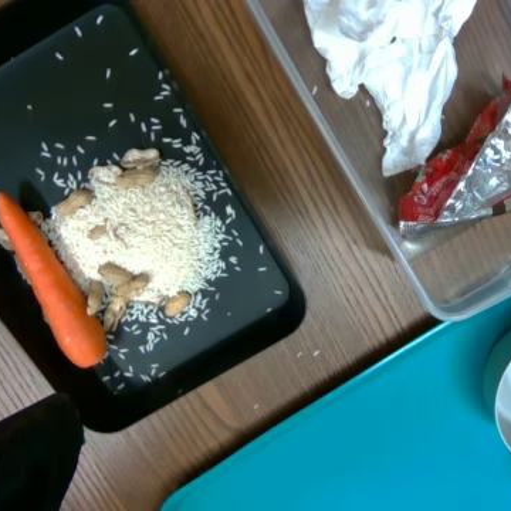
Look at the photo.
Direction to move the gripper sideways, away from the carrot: right.
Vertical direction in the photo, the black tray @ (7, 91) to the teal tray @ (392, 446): down.
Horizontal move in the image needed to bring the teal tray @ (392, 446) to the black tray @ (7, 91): left.
